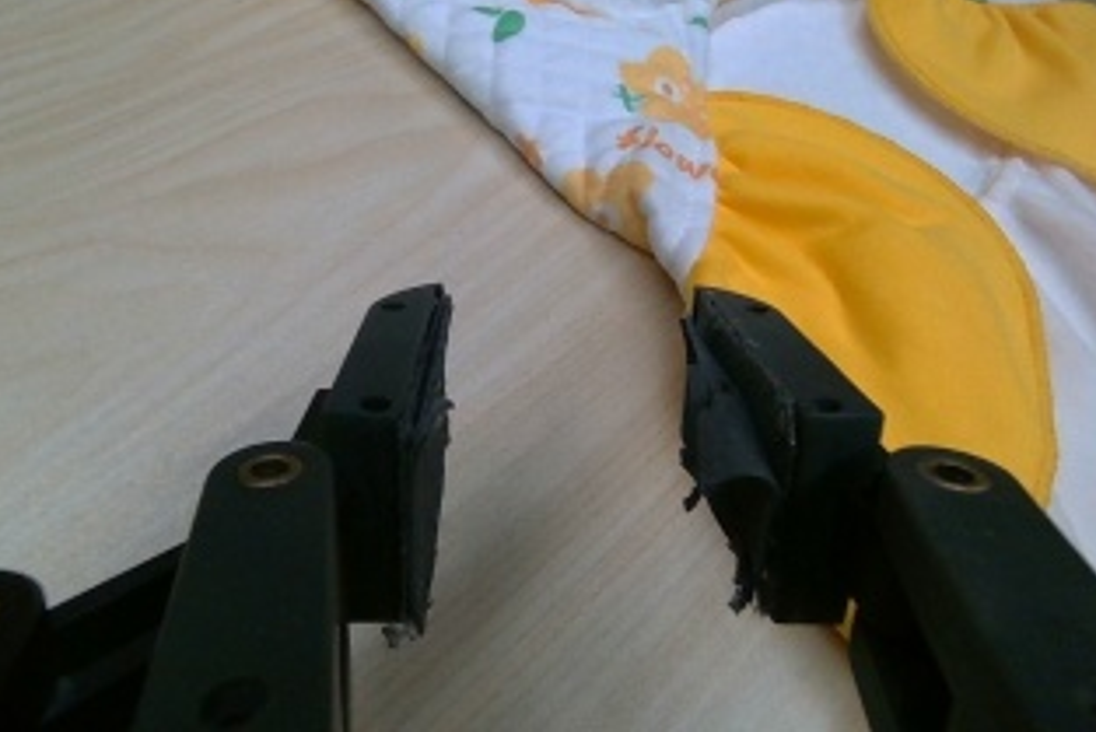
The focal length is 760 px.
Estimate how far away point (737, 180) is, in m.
0.175
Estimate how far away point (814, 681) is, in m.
0.126
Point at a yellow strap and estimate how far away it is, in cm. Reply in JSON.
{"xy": [852, 239], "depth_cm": 16.6}
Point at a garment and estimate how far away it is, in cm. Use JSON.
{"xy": [898, 145], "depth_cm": 20.3}
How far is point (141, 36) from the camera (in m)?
0.177
